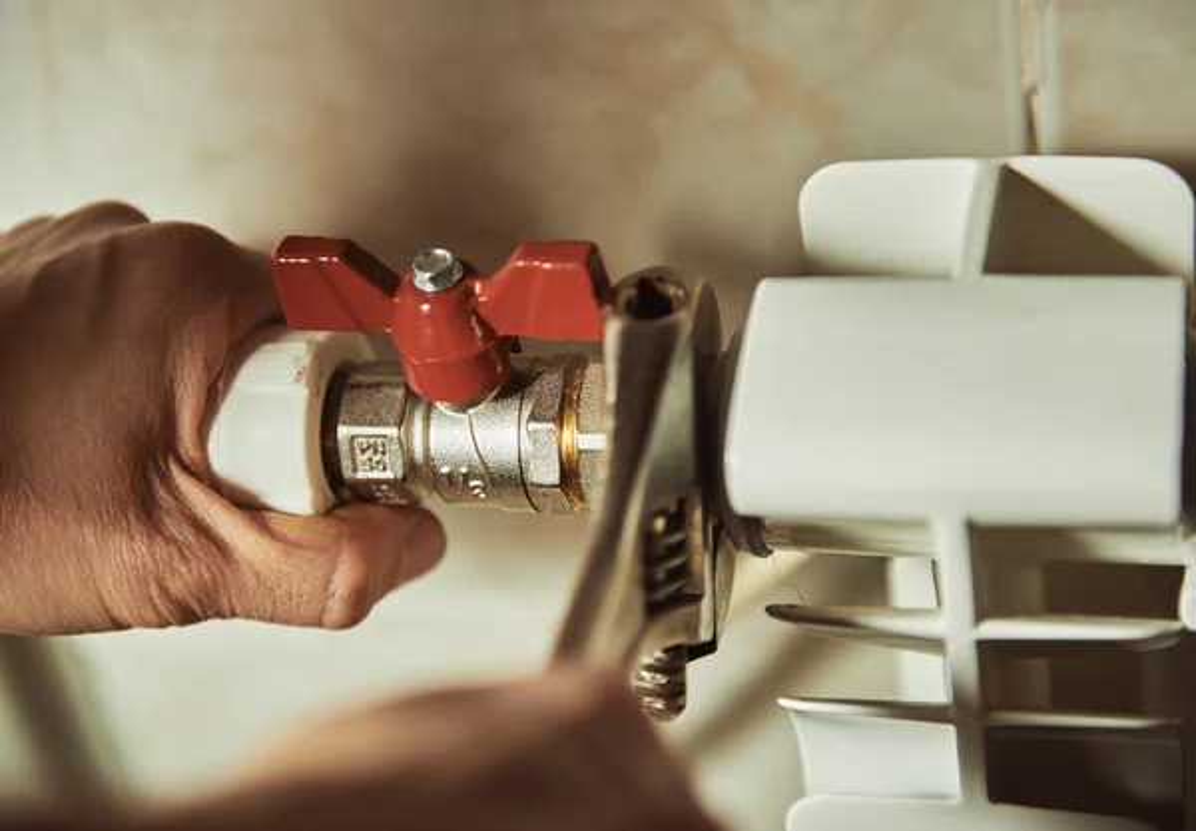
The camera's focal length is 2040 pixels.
How far are the wrench jaw located at (654, 497) and the red valve handle located at (453, 313) from each other? A rough figure will do.
Answer: ~5 cm
Okay, and how long is the wrench jaw located at (654, 497)? A rough figure will do.
Answer: Looks like 7 cm.
Estimate the physical length of the red valve handle located at (453, 313) from the picture. A rough figure will do.
Answer: close to 5 cm
Could you tell me how long the hexagonal nut located at (545, 439) is in the real world? A rough figure will do.
Answer: Best guess, 3 cm.
What's the distance from my viewpoint to the red valve handle located at (453, 313)? A rough figure will do.
Answer: 34 cm.
